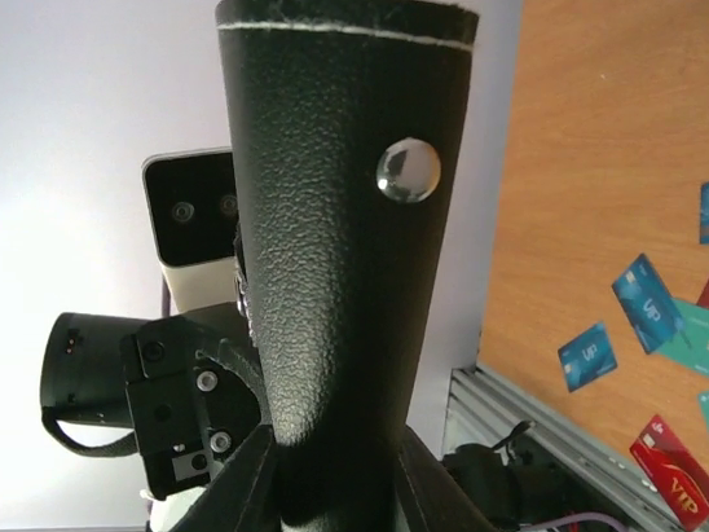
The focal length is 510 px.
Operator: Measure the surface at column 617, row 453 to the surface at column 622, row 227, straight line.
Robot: 9.1 inches
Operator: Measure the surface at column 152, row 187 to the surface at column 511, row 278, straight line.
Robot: 24.8 inches
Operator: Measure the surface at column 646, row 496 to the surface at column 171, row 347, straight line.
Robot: 19.4 inches
